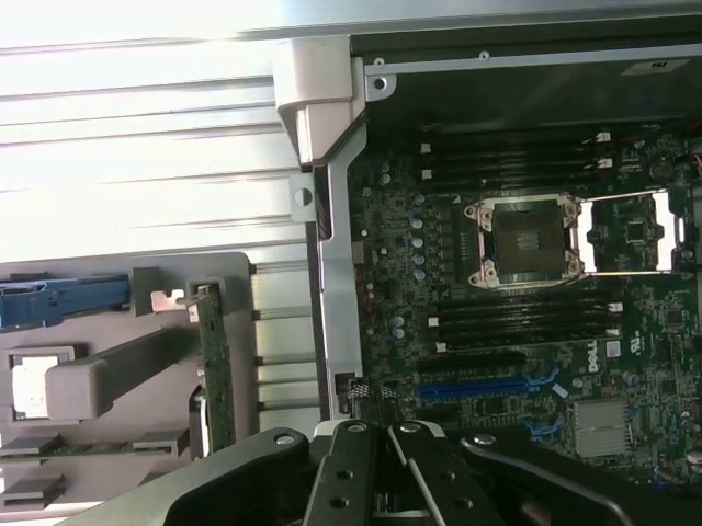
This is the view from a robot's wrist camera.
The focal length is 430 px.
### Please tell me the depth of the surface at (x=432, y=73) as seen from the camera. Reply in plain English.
It's about 0.205 m away.

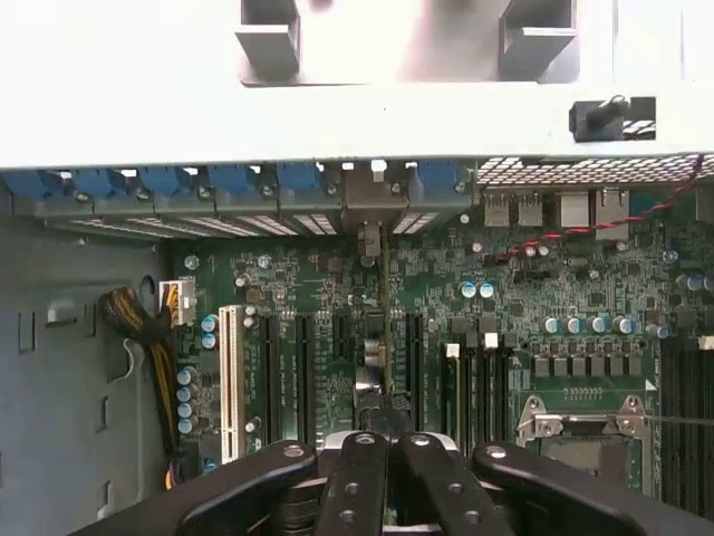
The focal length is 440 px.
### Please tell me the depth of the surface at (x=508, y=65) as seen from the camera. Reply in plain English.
It's about 0.261 m away.

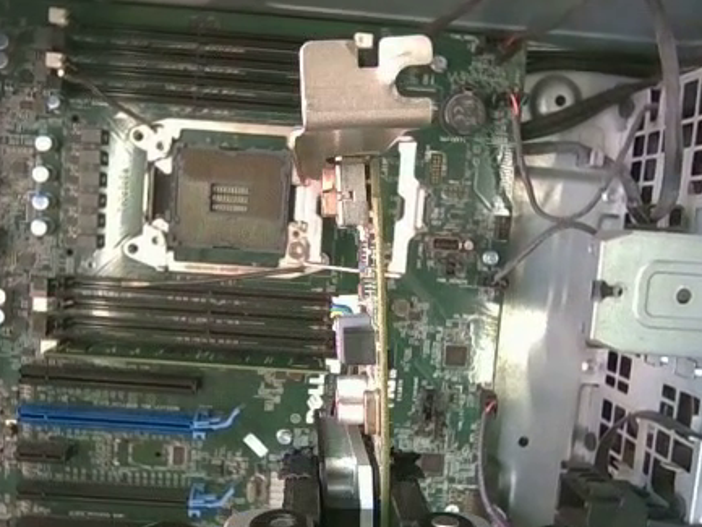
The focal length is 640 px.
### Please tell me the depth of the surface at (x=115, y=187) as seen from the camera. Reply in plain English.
It's about 0.313 m away.

